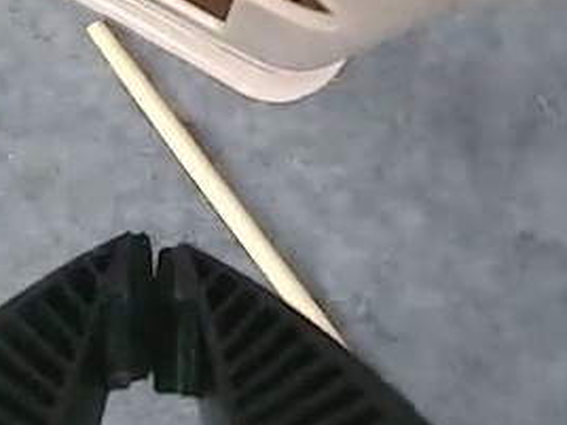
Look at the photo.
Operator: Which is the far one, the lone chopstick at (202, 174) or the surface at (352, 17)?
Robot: lone chopstick at (202, 174)
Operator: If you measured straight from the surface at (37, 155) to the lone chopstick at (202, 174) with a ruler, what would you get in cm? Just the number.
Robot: 4.1
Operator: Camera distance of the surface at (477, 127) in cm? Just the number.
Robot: 24.1
